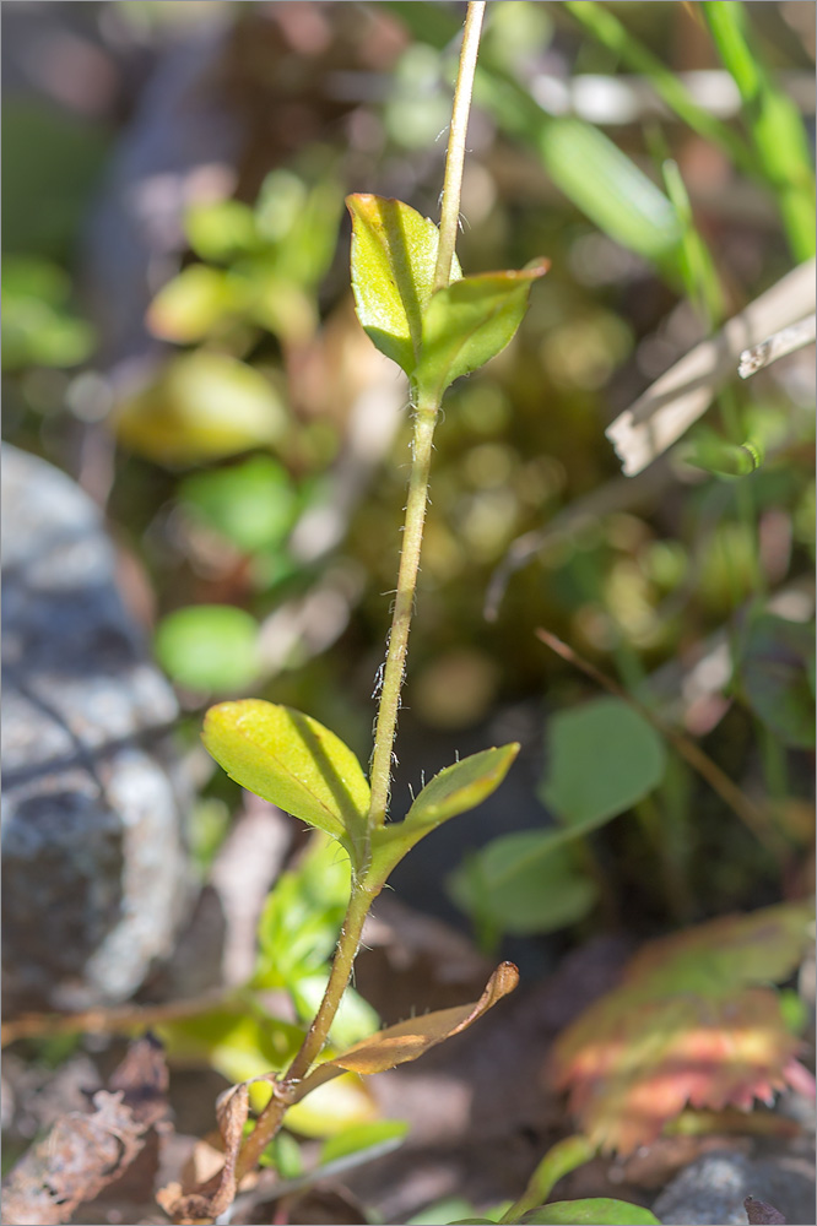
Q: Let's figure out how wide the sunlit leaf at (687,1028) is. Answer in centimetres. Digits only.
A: 1.4
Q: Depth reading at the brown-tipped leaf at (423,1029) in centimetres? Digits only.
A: 8.5
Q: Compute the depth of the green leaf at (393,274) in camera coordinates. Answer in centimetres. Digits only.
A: 8.0
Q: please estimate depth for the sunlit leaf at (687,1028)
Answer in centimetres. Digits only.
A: 10.6
